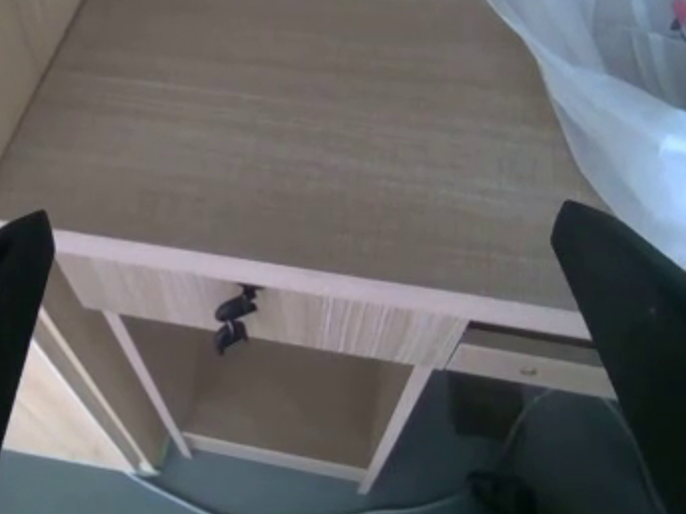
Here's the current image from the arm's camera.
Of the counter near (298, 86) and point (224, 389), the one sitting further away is point (224, 389).
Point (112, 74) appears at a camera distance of 16.9 in.
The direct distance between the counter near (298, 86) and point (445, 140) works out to 4.1 in.
